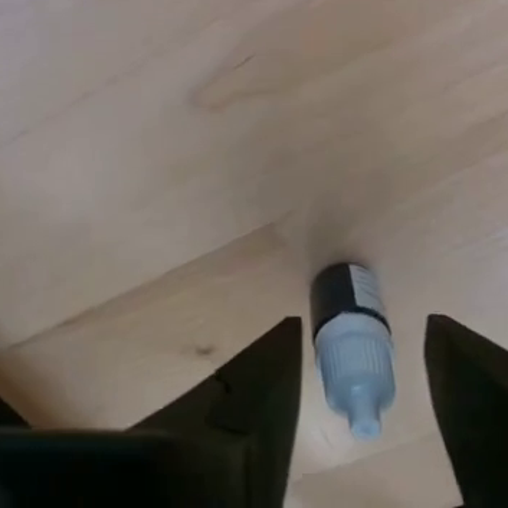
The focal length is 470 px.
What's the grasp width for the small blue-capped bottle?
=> 1.8 centimeters
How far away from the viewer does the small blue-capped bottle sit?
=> 10.9 centimeters
